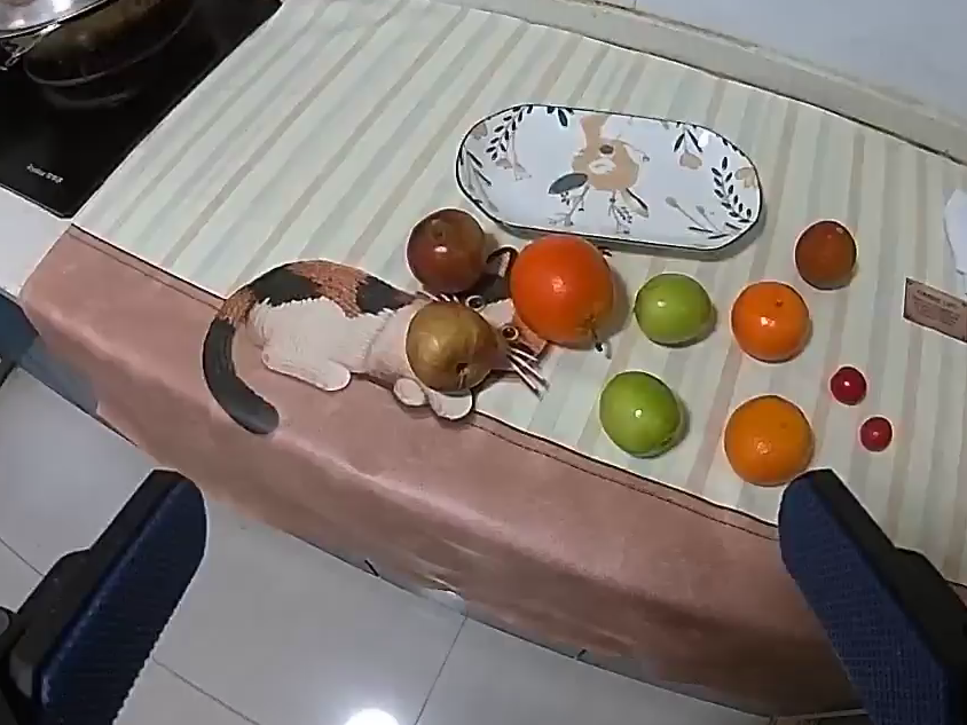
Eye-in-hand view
Given the location of the apple at (639,410), the move that brings the big orange at (767,431) there in camera terms is 0.09 m to the left, 0.02 m up and 0.01 m forward.
The way the plate at (607,178) must go, vertically in the frame, to land at the apple is down.
Horizontal move in the image needed to bring the plate at (607,178) to the big orange at (767,431): right.
